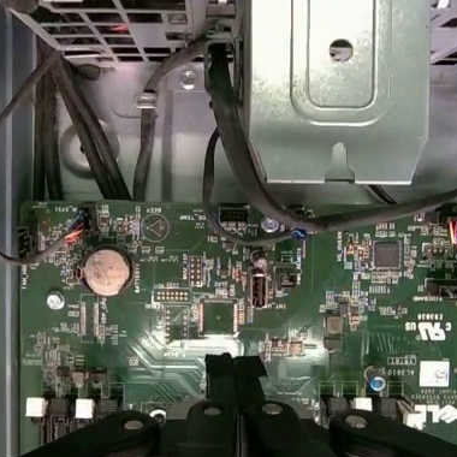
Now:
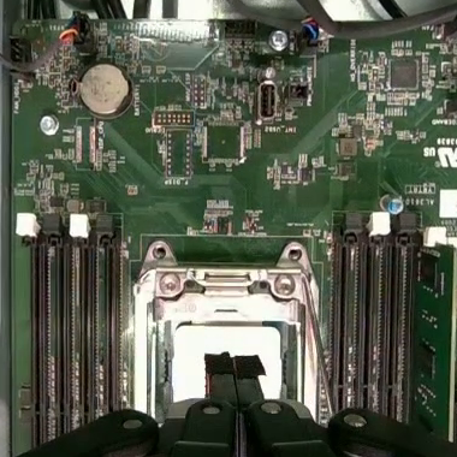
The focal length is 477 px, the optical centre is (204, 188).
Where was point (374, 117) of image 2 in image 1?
[359, 294]
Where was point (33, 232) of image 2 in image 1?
[41, 413]
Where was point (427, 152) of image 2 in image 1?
[408, 326]
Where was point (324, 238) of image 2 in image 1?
[311, 406]
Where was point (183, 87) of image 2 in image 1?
[180, 266]
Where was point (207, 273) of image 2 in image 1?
hidden
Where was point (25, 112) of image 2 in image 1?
[33, 288]
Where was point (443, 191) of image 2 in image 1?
[423, 362]
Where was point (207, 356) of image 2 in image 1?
out of view
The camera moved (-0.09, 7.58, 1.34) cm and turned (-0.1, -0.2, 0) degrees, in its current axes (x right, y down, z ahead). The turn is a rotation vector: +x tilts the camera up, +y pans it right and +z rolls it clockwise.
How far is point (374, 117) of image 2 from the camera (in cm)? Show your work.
Match in image 1: (359, 294)
Lens distortion: small
With the camera's turn undone = (359, 294) rotated by (0.1, 0.2, 0) degrees = (361, 293)
Shift in y = 293 - 117 = 176 px
Pixels from centre = 293 - 188 = 105 px
Depth = (focal length · move down - pixels from centre · move ahead) / shift = (477 · 7.58 - 105 · 1.34) / 176 = (3615.66 - 140.7) / 176 = 3474.96 / 176 = 19.7 cm
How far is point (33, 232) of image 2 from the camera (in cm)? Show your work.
Match in image 1: (41, 413)
Lens distortion: small
With the camera's turn undone = (41, 413) rotated by (0.1, 0.2, 0) degrees = (43, 412)
Shift in y = 412 - 232 = 180 px
Pixels from centre = 412 - 188 = 224 px
Depth = (focal length · move down - pixels from centre · move ahead) / shift = (477 · 7.58 - 224 · 1.34) / 180 = (3615.66 - 300.16) / 180 = 3315.5 / 180 = 18.4 cm
